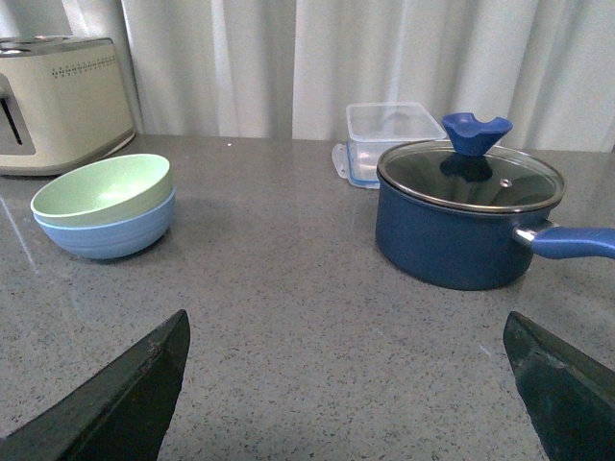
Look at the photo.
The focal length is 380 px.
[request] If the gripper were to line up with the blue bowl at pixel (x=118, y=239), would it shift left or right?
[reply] left
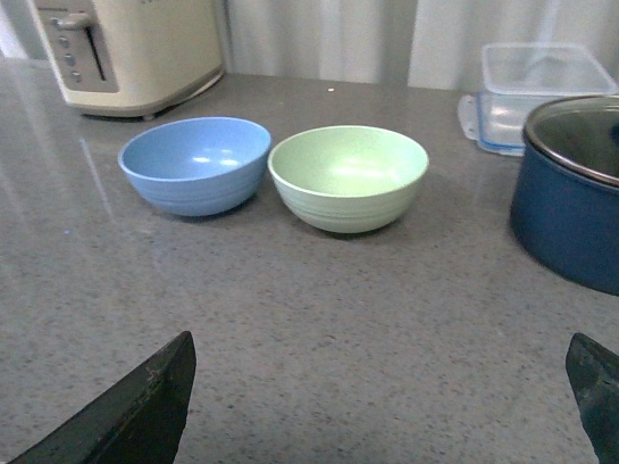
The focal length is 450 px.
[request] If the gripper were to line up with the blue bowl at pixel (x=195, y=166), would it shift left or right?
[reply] left
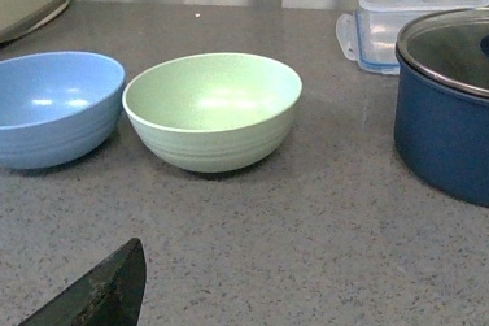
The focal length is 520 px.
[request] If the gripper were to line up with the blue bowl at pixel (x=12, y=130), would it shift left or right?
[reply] left
